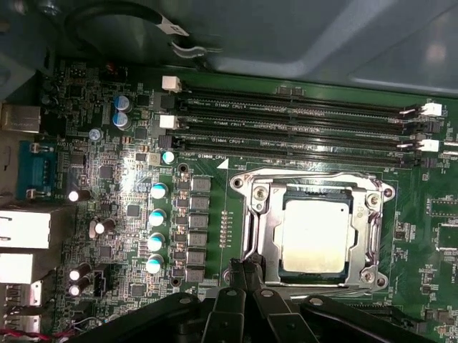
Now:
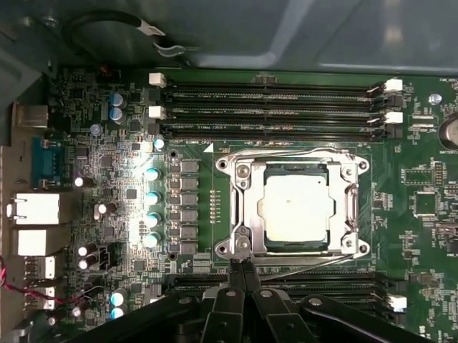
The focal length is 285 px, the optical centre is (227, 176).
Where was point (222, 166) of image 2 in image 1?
[237, 185]
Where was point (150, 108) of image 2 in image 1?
[162, 117]
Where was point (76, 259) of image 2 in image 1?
[67, 281]
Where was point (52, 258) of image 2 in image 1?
[39, 283]
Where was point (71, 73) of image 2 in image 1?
[69, 67]
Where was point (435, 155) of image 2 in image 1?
out of view
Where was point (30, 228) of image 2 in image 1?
[14, 251]
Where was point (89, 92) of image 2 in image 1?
[89, 90]
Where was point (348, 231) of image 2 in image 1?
[367, 264]
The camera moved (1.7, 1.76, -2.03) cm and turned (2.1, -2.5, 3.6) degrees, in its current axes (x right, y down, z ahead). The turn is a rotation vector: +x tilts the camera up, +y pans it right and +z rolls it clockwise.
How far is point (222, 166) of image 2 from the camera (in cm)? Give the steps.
Match in image 1: (237, 185)
Lens distortion: small
Without the rotation = (237, 185) rotated by (-2.1, 2.5, -3.6) degrees = (250, 194)
Parallax in x = 250 − 222 = 28 px
Pixels from centre = 250 − 227 = 23 px
Depth = (focal length × move right − pixels from centre × move ahead) ÷ parallax = (285 × 1.7 − 23 × (-2.03)) ÷ 28 = (484.5 − (-46.69)) ÷ 28 = 531.19 ÷ 28 = 19.0 cm
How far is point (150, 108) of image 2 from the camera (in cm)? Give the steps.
Match in image 1: (162, 117)
Lens distortion: small
Without the rotation = (162, 117) rotated by (-2.1, 2.5, -3.6) degrees = (172, 132)
Parallax in y = 132 − 108 = 24 px
Pixels from centre = 132 − 176 = -44 px
Depth = (focal length × move down − pixels from centre × move ahead) ÷ parallax = (285 × 1.76 − (-44) × (-2.03)) ÷ 24 = (501.6 − 89.32) ÷ 24 = 412.28 ÷ 24 = 17.2 cm
